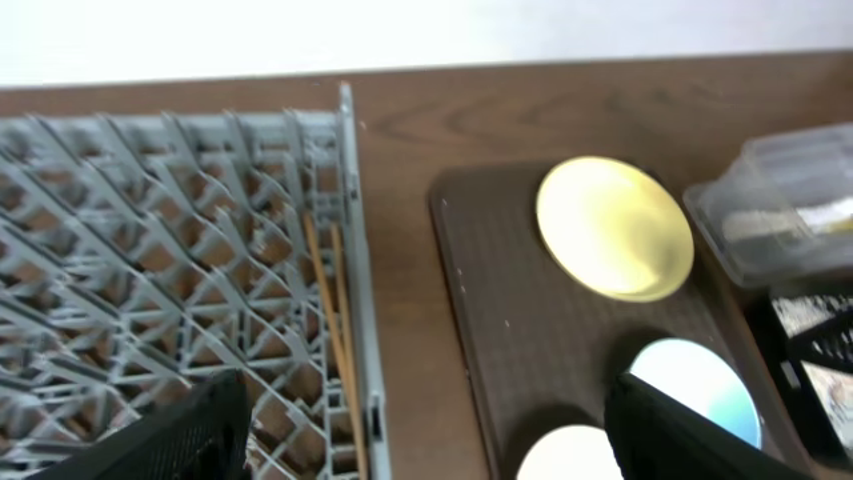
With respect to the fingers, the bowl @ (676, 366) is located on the right.
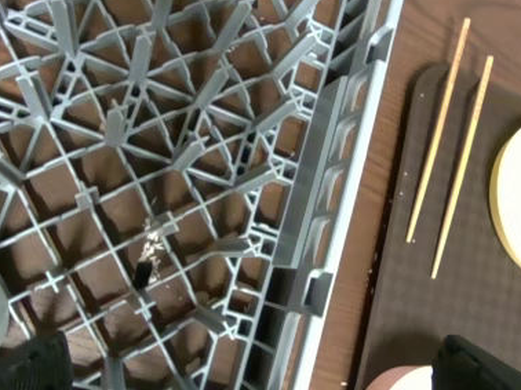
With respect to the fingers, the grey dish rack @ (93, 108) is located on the left.
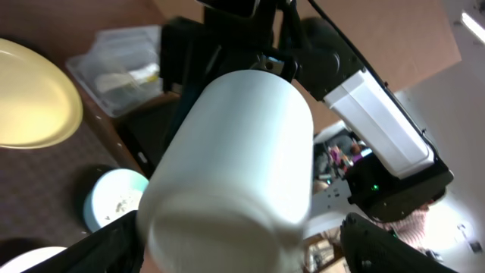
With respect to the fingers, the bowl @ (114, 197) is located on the left.
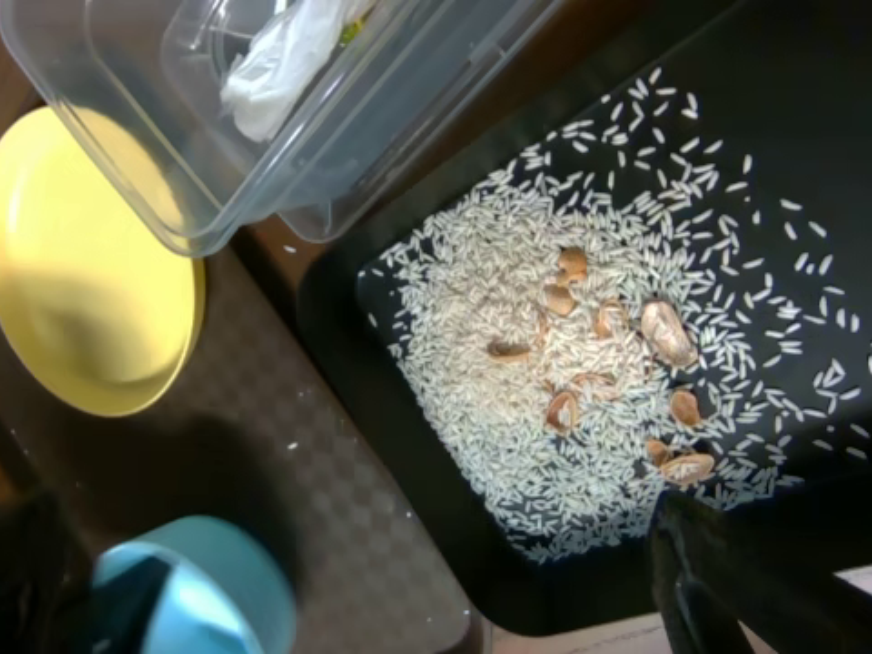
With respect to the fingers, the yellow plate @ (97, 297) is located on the left.
